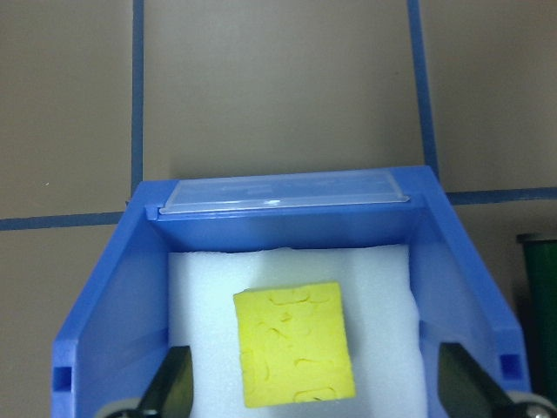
[request] Tell me the distance between the surface at (459, 308) and the yellow block at (295, 345). Measure in millimeters. No need to be exact. Spell it out.
[reply] eighty-six millimetres
[request] Tell me the distance between the surface at (197, 286) and the surface at (355, 297). Measure in millimeters. No need to be exact. Spell it out.
[reply] one hundred ten millimetres
[request] Tell me the distance between the surface at (211, 142) and the surface at (479, 102). Measure in millimeters. No need to be exact. Spell it out.
[reply] two hundred twenty millimetres
[request] Tell me the distance between the surface at (474, 225) and the surface at (251, 81). Measure in millimeters. No need to be exact. Spell it out.
[reply] two hundred thirteen millimetres
[request] What depth does the camera see the surface at (197, 286) at in millimeters? No need to be exact. Spell it out.
[reply] two hundred eighty-two millimetres
